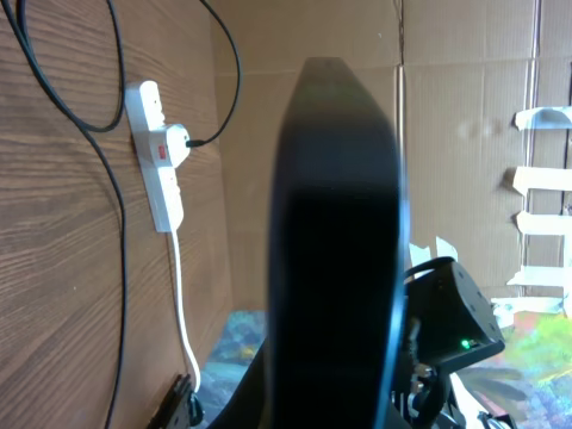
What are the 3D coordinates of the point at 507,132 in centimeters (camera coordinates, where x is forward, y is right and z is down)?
(92.6, 54.0, -19.9)

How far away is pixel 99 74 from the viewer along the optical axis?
1.402 feet

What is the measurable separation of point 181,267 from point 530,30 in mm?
934

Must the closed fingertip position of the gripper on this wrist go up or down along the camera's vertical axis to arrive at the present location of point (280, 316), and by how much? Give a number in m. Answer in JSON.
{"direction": "up", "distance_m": 0.021}

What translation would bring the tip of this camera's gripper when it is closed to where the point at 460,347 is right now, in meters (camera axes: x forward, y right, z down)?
(0.146, 0.109, 0.051)

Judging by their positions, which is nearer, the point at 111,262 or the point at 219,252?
the point at 111,262

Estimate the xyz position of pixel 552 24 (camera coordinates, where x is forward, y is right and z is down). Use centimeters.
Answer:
(87.3, 61.8, -44.1)

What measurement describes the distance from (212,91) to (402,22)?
46.9 centimetres

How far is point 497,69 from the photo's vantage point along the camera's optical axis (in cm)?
89.8

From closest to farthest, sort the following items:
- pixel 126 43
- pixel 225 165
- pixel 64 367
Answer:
1. pixel 64 367
2. pixel 126 43
3. pixel 225 165

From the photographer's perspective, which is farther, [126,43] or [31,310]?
[126,43]

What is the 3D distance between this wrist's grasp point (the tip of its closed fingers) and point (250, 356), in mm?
1038

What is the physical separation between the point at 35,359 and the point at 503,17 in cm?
106.9

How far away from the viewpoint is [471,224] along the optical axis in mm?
974

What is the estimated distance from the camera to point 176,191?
1.879 ft

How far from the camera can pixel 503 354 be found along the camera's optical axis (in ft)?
3.41

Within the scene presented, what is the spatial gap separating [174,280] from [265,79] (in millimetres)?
542

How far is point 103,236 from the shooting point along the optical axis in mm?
421

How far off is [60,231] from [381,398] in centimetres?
36.8

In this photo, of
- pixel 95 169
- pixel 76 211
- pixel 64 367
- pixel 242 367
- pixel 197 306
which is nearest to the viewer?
pixel 64 367

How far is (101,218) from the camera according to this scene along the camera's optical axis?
42.0 centimetres

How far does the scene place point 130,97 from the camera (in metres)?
0.48

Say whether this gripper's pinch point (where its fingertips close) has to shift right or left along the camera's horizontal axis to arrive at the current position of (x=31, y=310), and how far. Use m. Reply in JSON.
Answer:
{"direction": "left", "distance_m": 0.205}

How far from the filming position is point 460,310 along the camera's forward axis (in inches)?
9.28

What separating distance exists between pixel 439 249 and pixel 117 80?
2.740 ft

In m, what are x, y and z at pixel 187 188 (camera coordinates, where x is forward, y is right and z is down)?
(0.705, -0.177, -0.046)

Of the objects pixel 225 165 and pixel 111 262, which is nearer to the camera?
pixel 111 262
